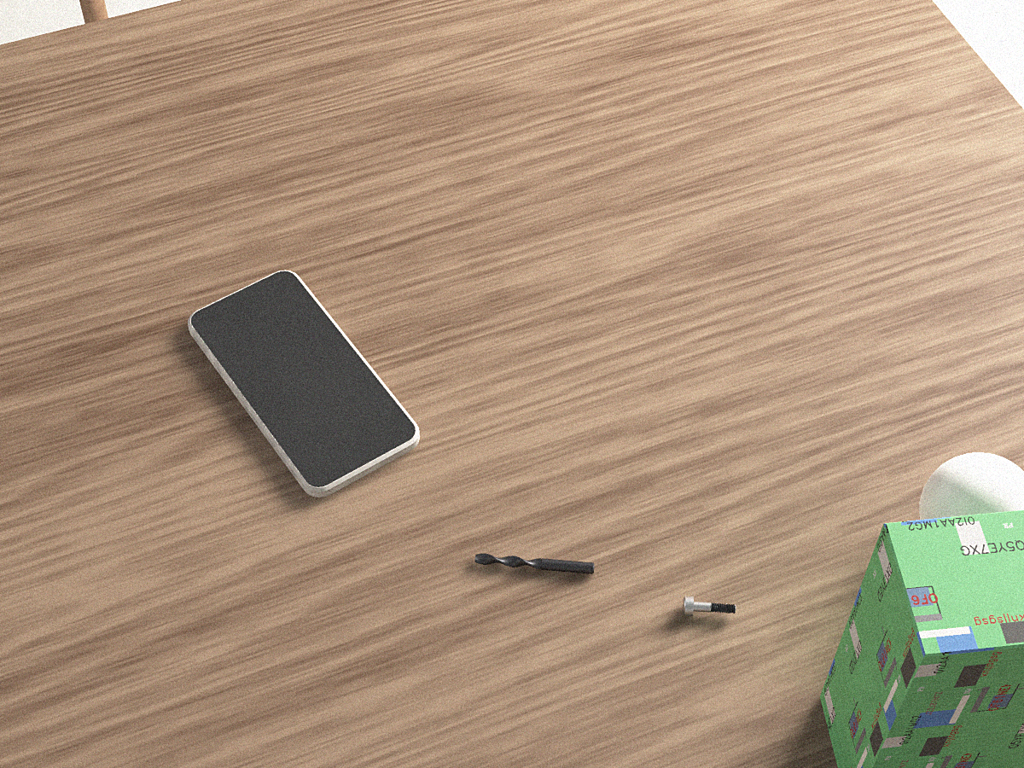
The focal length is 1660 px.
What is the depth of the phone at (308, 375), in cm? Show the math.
Real span ≈ 6.9 cm
Edges: (252, 417), (353, 344)
Apparent span = √((353 - 252)² + (417 - 344)²) = 125 px
Depth = focal length × real span / apparent span = 1660 × 6.9 / 125 = 91.6 cm
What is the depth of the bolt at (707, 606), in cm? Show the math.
Real span ≈ 2.6 cm
Edges: (683, 606), (735, 606)
Apparent span = 735 - 683 = 52 px
Depth = focal length × real span / apparent span = 1660 × 2.6 / 52 = 83.0 cm
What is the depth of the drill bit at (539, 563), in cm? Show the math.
Real span ≈ 5.9 cm
Edges: (475, 558), (593, 568)
Apparent span = √((593 - 475)² + (568 - 558)²) = 118 px
Depth = focal length × real span / apparent span = 1660 × 5.9 / 118 = 83.0 cm
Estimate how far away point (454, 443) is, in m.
0.874
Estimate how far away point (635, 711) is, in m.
0.783
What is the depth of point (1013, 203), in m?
0.983
